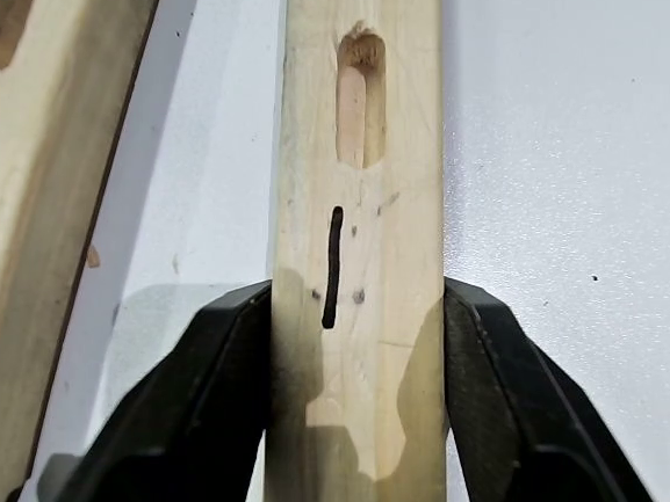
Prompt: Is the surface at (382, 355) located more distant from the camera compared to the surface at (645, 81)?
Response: No

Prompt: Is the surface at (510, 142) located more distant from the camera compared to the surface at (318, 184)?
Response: Yes

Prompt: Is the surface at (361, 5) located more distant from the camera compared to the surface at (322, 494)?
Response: Yes

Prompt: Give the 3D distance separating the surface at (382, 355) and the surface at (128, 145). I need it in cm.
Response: ~11.8cm

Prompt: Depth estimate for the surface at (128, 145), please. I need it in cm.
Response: I'd say 13.2cm.

